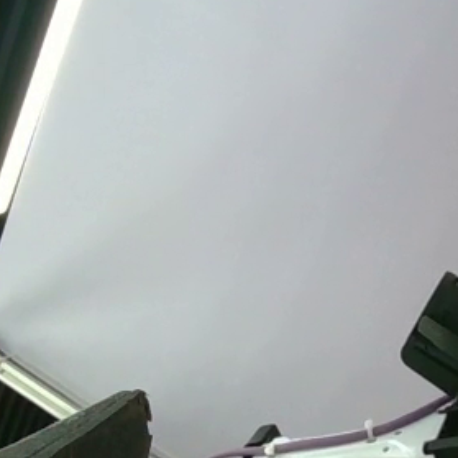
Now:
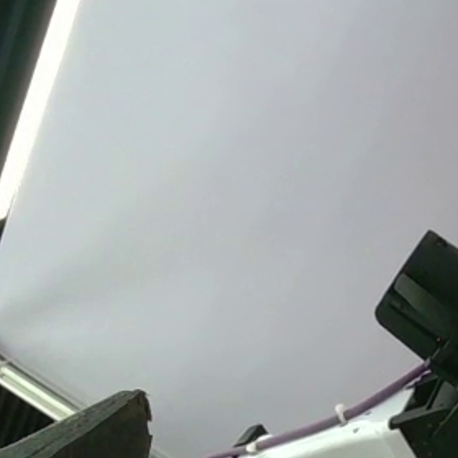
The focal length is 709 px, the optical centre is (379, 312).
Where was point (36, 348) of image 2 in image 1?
[36, 345]
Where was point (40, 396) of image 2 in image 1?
[40, 392]
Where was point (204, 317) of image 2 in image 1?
[205, 316]
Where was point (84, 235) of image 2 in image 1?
[85, 233]
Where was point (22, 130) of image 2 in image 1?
[22, 126]
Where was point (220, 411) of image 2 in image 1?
[220, 410]
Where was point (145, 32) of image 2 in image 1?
[149, 29]
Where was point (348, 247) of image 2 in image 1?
[350, 247]
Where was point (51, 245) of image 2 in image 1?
[52, 242]
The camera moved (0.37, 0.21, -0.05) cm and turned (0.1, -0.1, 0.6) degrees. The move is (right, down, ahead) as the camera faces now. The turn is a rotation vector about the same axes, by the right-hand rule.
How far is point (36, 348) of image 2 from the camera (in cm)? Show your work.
Match in image 1: (36, 345)
Lens distortion: small
Corrected for the turn = (36, 345) rotated by (-0.1, 0.1, -0.6) degrees = (38, 350)
Parallax in x = 38 − 36 = 2 px, too small to triangulate
Depth ≈ 103.4 cm
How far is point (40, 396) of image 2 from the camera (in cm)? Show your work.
Match in image 1: (40, 392)
Lens distortion: small
Corrected for the turn = (40, 392) rotated by (-0.1, 0.1, -0.6) degrees = (42, 397)
Parallax in x = 42 − 40 = 2 px, too small to triangulate
Depth ≈ 102.6 cm
